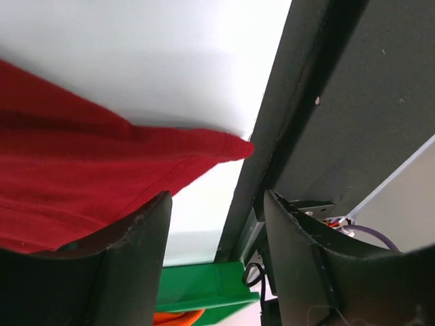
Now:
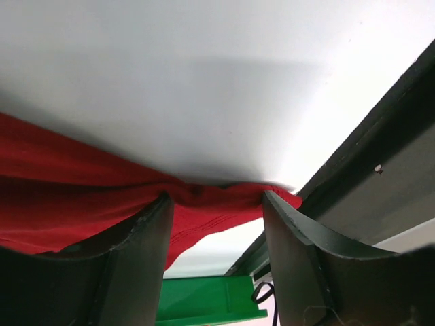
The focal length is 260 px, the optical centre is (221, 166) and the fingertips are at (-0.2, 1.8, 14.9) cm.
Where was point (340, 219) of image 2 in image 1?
[305, 174]
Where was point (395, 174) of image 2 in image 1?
[337, 108]
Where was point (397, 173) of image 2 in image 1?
[338, 107]
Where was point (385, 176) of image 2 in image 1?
[328, 112]
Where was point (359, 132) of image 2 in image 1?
[291, 68]
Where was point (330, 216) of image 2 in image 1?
[293, 168]
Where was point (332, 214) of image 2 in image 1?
[294, 166]
